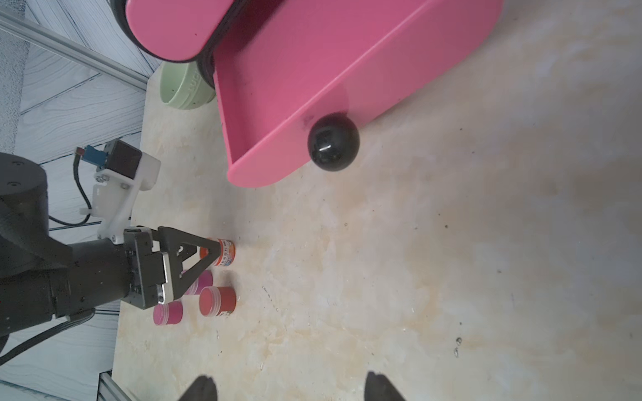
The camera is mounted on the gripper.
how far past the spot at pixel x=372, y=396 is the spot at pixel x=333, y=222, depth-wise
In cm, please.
17.1 centimetres

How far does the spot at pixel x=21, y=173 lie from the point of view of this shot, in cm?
15.4 centimetres

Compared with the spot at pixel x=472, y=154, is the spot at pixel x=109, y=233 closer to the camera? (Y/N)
N

